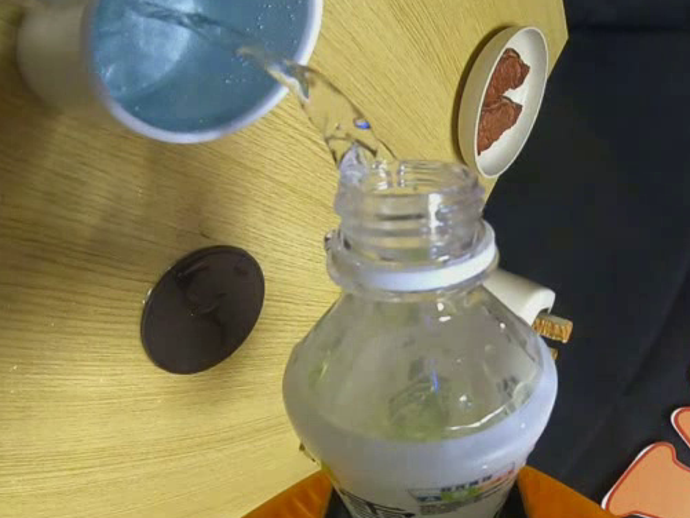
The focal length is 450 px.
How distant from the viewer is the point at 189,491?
38.5 cm

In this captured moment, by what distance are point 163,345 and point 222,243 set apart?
0.090 m

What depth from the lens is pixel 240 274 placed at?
0.329 m

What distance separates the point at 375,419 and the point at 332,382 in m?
0.012

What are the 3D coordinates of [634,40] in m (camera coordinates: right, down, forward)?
(0.490, -0.467, 0.597)

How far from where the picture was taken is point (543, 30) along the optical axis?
54.4 cm

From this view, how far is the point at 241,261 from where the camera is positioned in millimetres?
325

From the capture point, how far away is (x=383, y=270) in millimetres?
79

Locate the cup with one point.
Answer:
[200,26]

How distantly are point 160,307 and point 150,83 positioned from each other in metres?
0.162

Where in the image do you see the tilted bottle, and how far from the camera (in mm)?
(419, 385), 80 mm

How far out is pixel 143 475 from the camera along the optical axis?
0.322 metres

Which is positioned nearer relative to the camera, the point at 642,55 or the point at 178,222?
the point at 178,222

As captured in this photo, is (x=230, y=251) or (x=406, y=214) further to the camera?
(x=230, y=251)

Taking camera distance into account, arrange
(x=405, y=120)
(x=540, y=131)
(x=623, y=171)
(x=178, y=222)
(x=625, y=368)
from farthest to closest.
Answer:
(x=540, y=131) > (x=623, y=171) > (x=625, y=368) > (x=405, y=120) > (x=178, y=222)

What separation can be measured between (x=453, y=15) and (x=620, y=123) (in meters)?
0.382

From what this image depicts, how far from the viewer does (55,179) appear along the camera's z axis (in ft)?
0.617

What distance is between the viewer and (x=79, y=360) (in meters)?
0.240

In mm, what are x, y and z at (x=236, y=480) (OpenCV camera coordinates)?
(-136, 283, 449)
